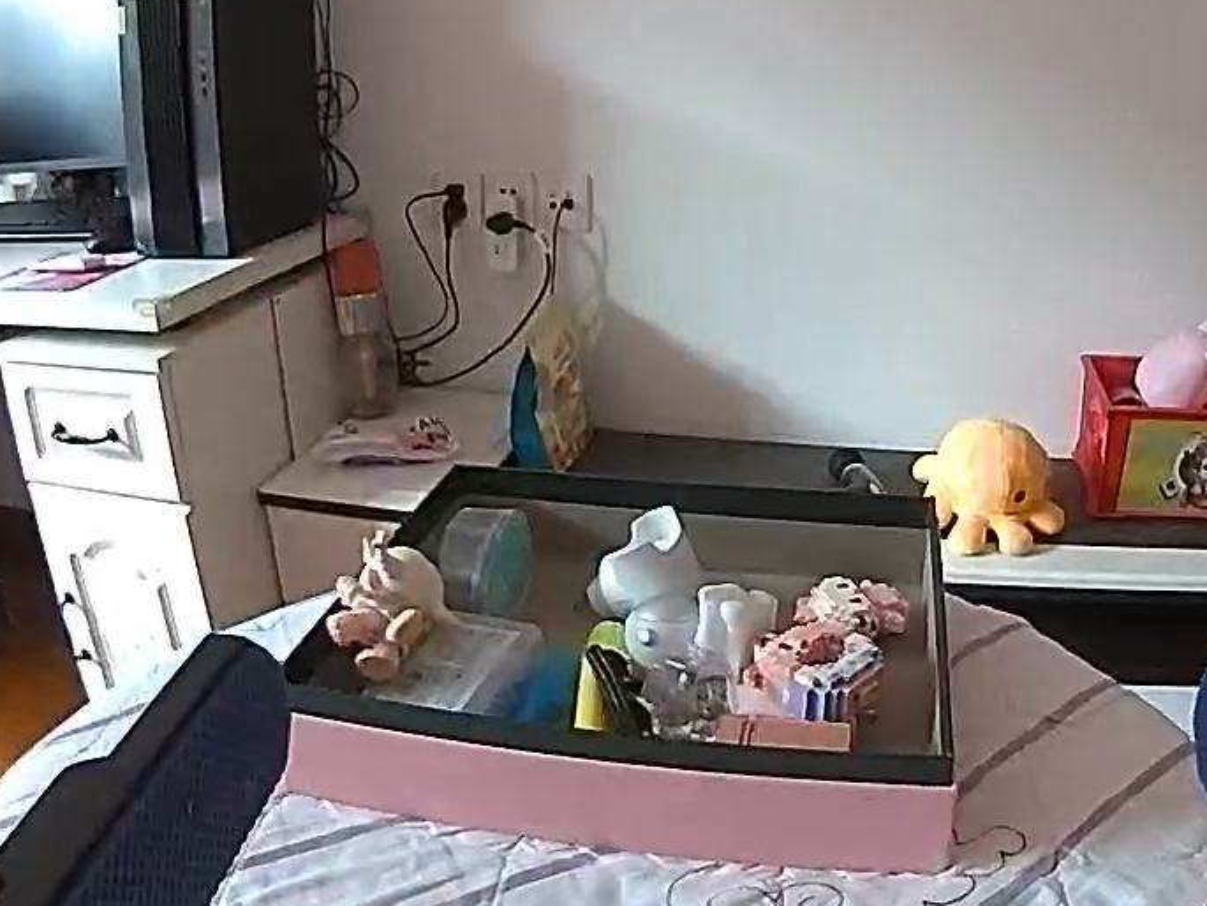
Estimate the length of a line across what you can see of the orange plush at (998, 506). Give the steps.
Actual size ≈ 17.1 cm
Endpoints: (962, 424), (1019, 552)
Size in the image = √((1019 − 962)² + (552 − 424)²) = 140 px
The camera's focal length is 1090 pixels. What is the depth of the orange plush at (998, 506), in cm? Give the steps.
Distance from the camera = focal length × actual size / size in the image = 1090 × 17.1 / 140 = 133.1 cm
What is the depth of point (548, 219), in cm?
155.6
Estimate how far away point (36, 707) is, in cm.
142.0
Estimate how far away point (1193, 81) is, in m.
1.37
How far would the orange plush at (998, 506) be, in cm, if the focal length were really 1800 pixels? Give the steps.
Distance from the camera = focal length × actual size / size in the image = 1800 × 17.1 / 140 = 219.9 cm
